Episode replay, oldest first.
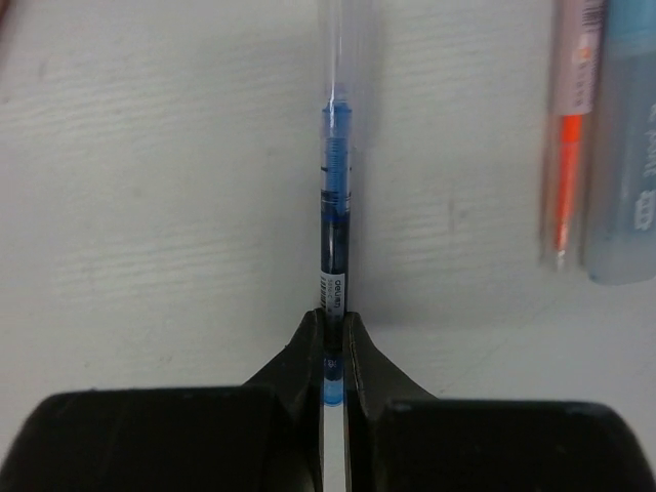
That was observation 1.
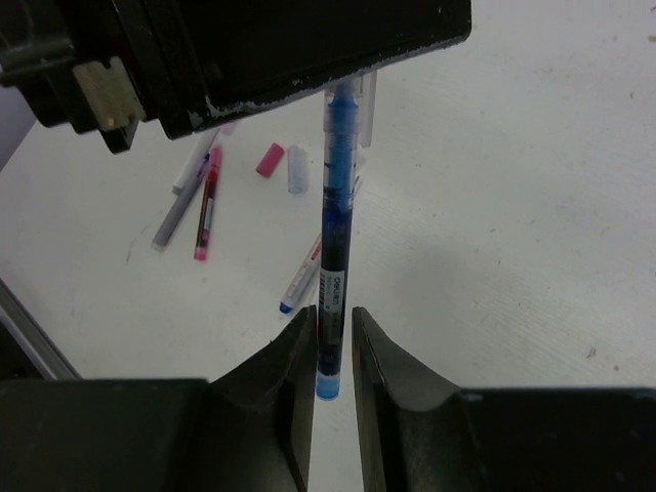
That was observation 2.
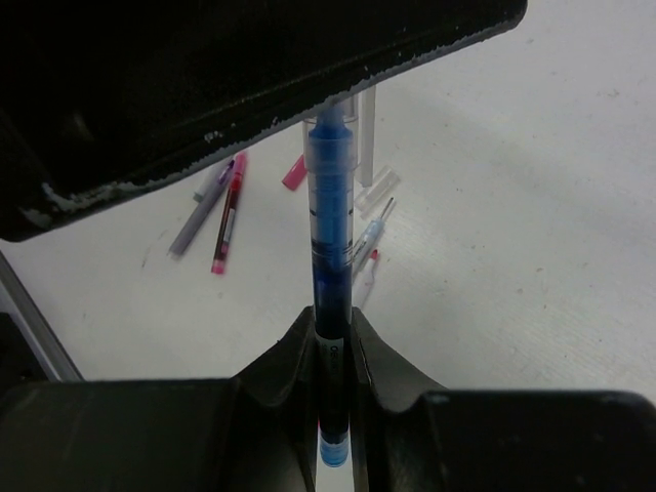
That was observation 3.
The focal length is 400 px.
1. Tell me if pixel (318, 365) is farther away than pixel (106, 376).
No.
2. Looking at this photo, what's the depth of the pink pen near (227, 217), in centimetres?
35.1
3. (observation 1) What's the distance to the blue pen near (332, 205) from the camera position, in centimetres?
12.5
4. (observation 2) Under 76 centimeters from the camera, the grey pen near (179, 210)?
Yes.
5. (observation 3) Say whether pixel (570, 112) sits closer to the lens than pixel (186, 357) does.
Yes.
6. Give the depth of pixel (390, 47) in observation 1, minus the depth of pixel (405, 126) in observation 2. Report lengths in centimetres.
-21.6
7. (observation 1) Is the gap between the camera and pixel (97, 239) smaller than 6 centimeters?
No.
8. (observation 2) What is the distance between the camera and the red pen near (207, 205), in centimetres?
37.2
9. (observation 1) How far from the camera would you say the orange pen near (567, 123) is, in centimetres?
12.3
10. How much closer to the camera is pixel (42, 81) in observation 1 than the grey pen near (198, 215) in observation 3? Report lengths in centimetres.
24.0
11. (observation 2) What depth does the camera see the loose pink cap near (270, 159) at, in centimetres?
36.2
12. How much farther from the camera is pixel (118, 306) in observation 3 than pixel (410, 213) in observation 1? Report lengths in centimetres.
23.8
